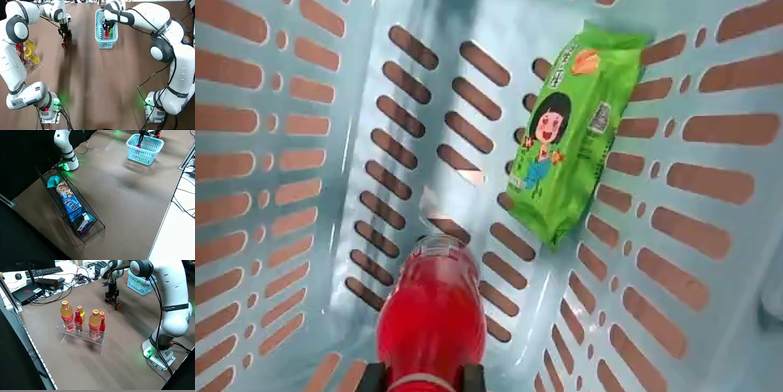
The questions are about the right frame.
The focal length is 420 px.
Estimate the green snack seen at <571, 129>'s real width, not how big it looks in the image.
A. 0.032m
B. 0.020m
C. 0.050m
C

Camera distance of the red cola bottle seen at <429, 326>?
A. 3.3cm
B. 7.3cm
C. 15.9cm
C

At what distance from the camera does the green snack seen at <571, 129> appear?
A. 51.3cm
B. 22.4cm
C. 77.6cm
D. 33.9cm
B

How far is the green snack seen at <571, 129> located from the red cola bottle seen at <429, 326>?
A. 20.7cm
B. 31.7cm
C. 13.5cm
C

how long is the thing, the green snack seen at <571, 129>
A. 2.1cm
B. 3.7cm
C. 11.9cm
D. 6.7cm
C

